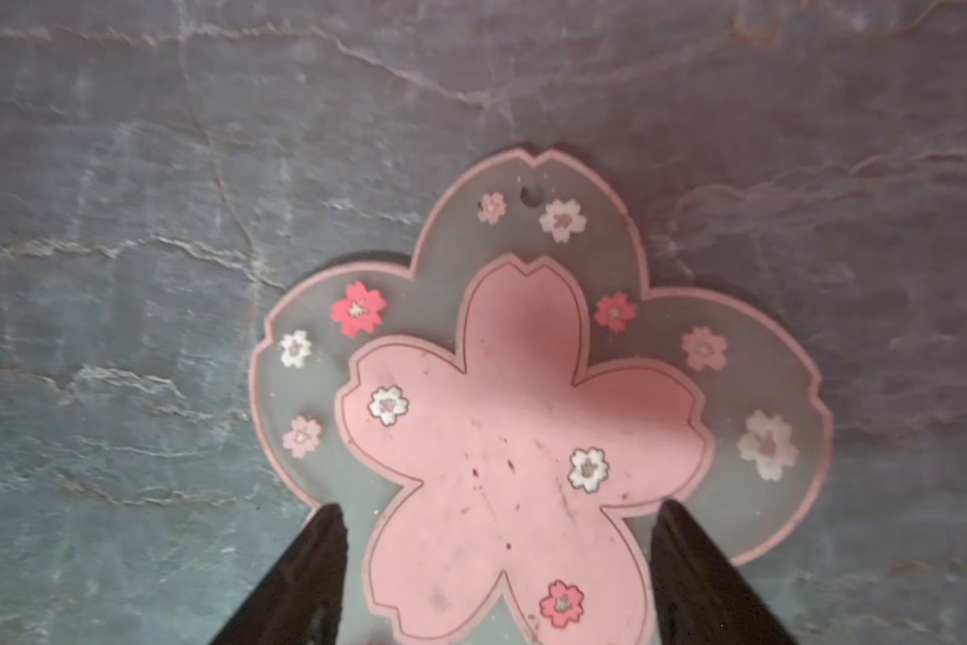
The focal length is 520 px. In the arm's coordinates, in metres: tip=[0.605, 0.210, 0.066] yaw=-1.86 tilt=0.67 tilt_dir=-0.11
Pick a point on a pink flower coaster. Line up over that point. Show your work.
Pink flower coaster: pixel (521, 448)
Spot straight below the gripper: (516, 483)
Error right in the image ~ 0.001 m
Error up in the image ~ 0.009 m
Image right, in the arm's axes = (cos(yaw), sin(yaw)) = (cos(-1.86), sin(-1.86)) = (-0.285, -0.958)
Image up, in the arm's axes = (-sin(yaw), cos(yaw)) = (0.958, -0.285)
Move = error right * image right + error up * image up = 0.001 * (-0.285, -0.958) + 0.009 * (0.958, -0.285) = (0.008, -0.004) m
Target = tip + move = (0.605, 0.210) + (0.008, -0.004) = (0.613, 0.206) m
Length of the move = sqrt(0.008**2 + (-0.004)**2) = 0.009 m
Lined up to begin with (within 0.02 m)? 0.009 < 0.02, so yes
